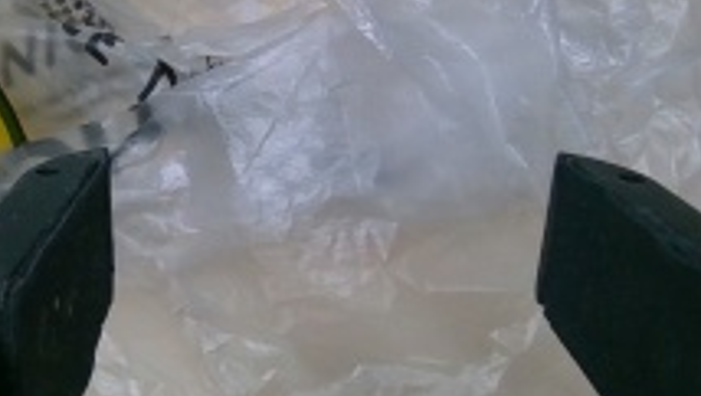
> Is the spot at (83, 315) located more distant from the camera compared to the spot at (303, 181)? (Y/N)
N
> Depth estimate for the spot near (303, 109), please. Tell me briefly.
I'd estimate 18 cm.
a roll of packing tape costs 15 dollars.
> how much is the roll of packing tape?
it costs 15 dollars.
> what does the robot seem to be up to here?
it looks like the open gripper is getting ready to grab some crinkly plastic.
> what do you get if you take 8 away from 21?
you get 13.
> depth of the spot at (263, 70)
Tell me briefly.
It's roughly 18 cm from the lens.
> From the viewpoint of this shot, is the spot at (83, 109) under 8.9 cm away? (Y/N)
N
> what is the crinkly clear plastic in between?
it's between the two dark gripper jaws.
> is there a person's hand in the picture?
no, there's no hand in view.
